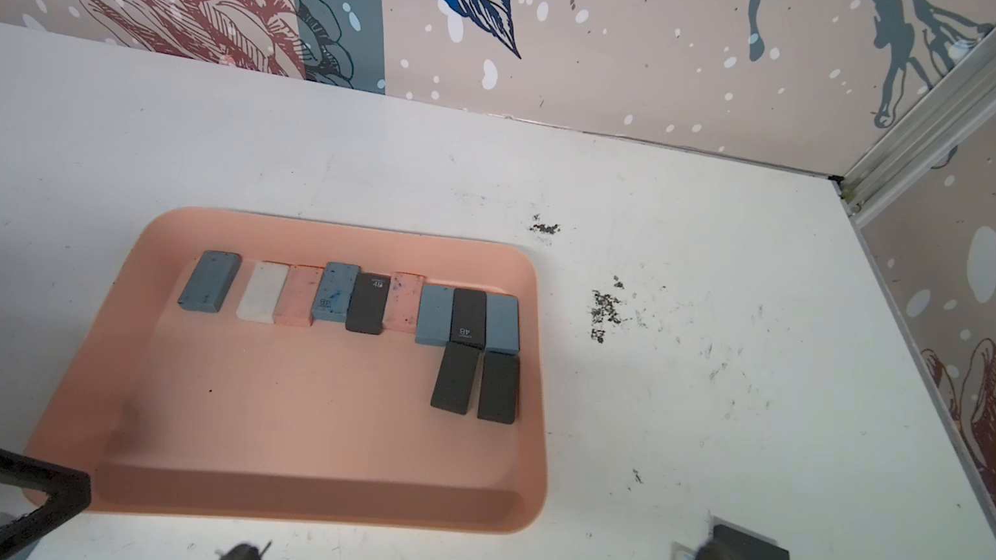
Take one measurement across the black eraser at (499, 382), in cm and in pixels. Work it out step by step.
Real span ≈ 4.6 cm
Opposite edges: (496, 421), (503, 353)
Span in the image = √((503 − 496)² + (421 − 353)²) = 68 px
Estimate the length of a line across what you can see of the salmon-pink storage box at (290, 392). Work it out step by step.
Real span ≈ 18.6 cm
Opposite edges: (283, 518), (300, 221)
Span in the image = √((300 − 283)² + (518 − 221)²) = 297 px
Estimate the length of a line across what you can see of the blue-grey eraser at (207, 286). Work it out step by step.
Real span ≈ 4.6 cm
Opposite edges: (196, 310), (223, 252)
Span in the image = √((223 − 196)² + (310 − 252)²) = 64 px
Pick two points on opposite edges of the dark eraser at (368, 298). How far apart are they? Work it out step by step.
Real span ≈ 4.5 cm
Opposite edges: (363, 332), (372, 274)
Span in the image = √((372 − 363)² + (332 − 274)²) = 59 px
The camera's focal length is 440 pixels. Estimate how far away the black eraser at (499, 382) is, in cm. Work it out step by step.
Distance from the camera = focal length × real span ÷ span in the image = 440 × 4.6 ÷ 68 = 29.8 cm
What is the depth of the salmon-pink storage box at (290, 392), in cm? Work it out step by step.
Distance from the camera = focal length × real span ÷ span in the image = 440 × 18.6 ÷ 297 = 27.6 cm
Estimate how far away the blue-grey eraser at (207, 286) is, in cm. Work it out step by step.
Distance from the camera = focal length × real span ÷ span in the image = 440 × 4.6 ÷ 64 = 31.6 cm
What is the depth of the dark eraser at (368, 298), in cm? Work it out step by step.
Distance from the camera = focal length × real span ÷ span in the image = 440 × 4.5 ÷ 59 = 33.6 cm
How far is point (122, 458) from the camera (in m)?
0.258
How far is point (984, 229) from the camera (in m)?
0.401
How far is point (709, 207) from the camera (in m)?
0.444
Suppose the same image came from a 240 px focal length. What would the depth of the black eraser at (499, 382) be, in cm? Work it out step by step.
Distance from the camera = focal length × real span ÷ span in the image = 240 × 4.6 ÷ 68 = 16.2 cm
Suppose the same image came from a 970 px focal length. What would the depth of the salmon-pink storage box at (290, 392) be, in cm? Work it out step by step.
Distance from the camera = focal length × real span ÷ span in the image = 970 × 18.6 ÷ 297 = 60.7 cm
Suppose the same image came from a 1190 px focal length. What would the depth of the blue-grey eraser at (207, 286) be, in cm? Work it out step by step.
Distance from the camera = focal length × real span ÷ span in the image = 1190 × 4.6 ÷ 64 = 85.5 cm
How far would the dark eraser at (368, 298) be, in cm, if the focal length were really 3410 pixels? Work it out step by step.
Distance from the camera = focal length × real span ÷ span in the image = 3410 × 4.5 ÷ 59 = 260.1 cm
